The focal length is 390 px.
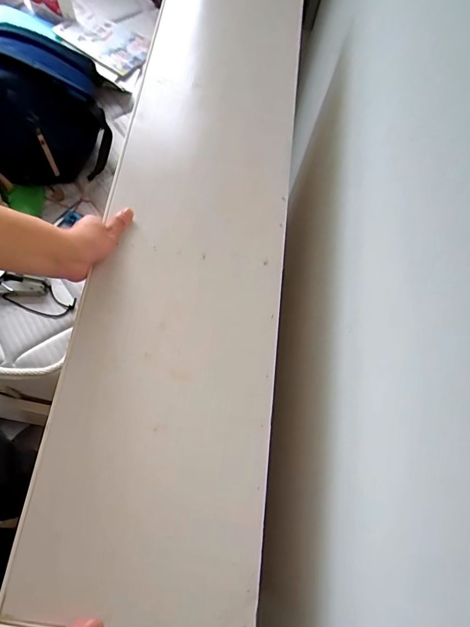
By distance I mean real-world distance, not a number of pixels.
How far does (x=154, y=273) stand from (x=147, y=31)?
1130 millimetres

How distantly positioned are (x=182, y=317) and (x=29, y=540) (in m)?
0.31

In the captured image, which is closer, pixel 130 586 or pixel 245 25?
pixel 130 586

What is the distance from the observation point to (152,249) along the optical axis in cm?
55.6

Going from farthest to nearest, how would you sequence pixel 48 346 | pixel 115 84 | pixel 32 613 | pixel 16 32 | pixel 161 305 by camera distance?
pixel 115 84 > pixel 16 32 > pixel 48 346 > pixel 161 305 > pixel 32 613

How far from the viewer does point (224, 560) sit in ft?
1.26

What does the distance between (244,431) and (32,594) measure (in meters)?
0.28

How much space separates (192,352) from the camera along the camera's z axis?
498mm

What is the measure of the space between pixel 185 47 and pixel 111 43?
31.0 centimetres

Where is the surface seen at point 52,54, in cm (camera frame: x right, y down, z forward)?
(-45.2, -61.9, 102.2)

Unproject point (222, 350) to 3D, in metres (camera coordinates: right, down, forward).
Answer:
(-0.019, 0.051, 0.512)

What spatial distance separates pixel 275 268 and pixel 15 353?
59.3cm

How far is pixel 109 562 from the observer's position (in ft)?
1.21

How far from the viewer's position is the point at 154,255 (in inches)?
21.80

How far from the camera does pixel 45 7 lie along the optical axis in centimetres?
125.3

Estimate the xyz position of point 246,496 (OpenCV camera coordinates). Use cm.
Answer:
(1.2, 20.4, 41.4)

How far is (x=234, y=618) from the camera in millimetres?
356

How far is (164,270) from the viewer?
0.55 meters

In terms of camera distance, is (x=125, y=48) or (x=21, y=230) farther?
(x=125, y=48)

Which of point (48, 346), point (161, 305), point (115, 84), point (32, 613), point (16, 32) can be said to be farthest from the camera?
point (115, 84)

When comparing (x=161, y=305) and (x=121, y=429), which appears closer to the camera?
(x=121, y=429)

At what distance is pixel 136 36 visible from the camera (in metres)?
1.28

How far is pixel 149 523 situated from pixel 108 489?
0.06 meters
